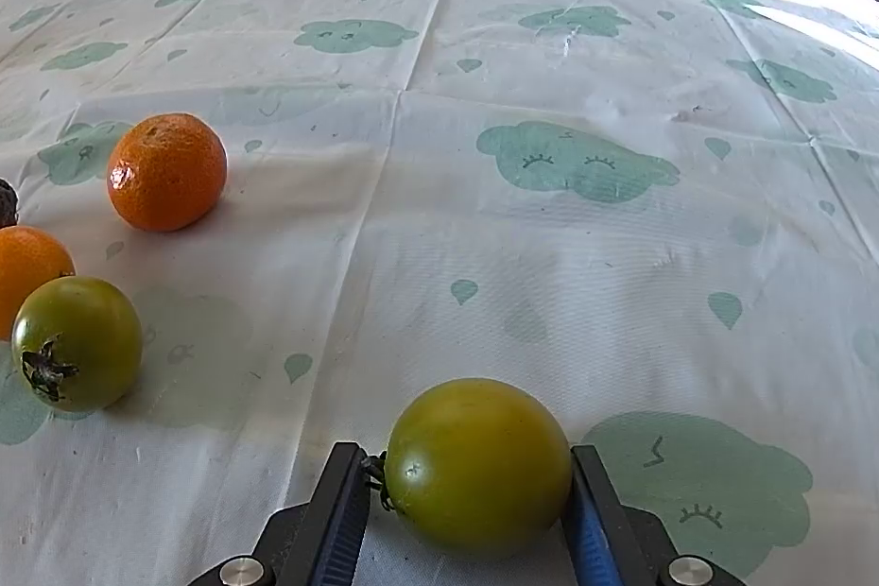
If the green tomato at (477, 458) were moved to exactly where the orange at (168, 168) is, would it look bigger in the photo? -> no
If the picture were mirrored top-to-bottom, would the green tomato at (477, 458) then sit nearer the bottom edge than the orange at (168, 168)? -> no
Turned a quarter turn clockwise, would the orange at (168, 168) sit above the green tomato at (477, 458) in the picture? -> yes
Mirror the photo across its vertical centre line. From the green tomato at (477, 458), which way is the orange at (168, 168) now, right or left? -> right
